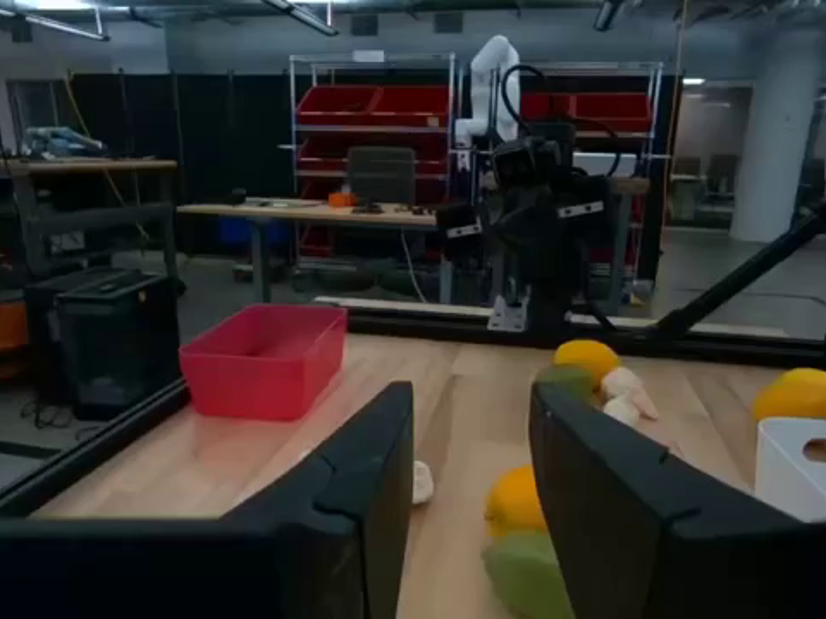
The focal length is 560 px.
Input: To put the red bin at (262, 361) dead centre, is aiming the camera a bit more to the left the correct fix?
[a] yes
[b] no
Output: a
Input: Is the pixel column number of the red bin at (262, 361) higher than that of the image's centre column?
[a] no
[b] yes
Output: a
